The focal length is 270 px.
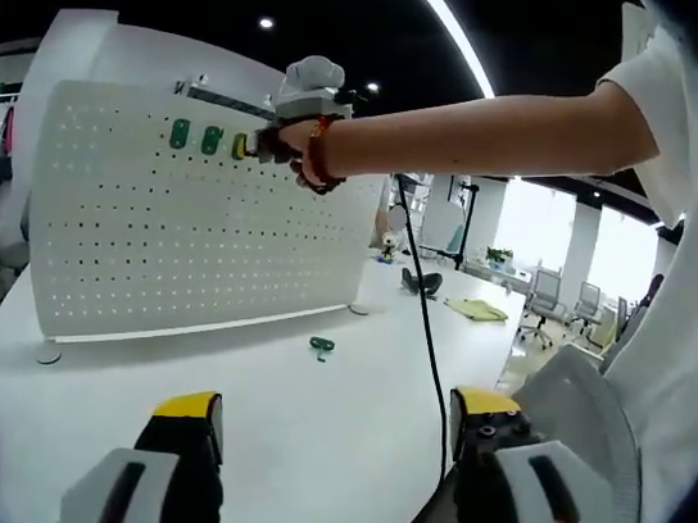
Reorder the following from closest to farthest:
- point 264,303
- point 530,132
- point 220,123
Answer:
point 530,132 < point 220,123 < point 264,303

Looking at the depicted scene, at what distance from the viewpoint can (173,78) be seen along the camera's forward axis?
177.0 cm

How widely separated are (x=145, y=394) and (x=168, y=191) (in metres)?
0.275

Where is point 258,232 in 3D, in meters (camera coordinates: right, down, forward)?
(-0.157, -0.051, 0.452)

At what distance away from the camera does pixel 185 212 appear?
1.118ft

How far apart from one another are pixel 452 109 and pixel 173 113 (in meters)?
0.348

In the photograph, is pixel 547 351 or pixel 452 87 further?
pixel 452 87

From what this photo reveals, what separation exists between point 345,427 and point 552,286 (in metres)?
3.947

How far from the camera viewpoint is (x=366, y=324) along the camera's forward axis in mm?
628

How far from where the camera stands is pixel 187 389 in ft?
0.886

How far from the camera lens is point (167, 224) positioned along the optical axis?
0.324 meters

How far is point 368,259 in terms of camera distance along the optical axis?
1.514 meters

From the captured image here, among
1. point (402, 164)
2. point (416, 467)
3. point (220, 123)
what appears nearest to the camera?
point (402, 164)

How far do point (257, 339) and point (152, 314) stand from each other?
0.189 metres

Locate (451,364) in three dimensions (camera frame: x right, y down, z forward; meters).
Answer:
(0.214, 0.212, 0.505)

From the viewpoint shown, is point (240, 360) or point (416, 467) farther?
point (240, 360)

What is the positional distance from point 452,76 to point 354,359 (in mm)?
3607

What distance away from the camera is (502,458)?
2.18 inches

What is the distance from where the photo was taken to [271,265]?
49.3 cm

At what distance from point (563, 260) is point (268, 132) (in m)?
5.965

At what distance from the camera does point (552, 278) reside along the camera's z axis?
304.3cm

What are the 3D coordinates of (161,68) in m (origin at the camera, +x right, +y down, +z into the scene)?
(-1.755, -1.884, 1.617)

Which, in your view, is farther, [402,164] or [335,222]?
[335,222]
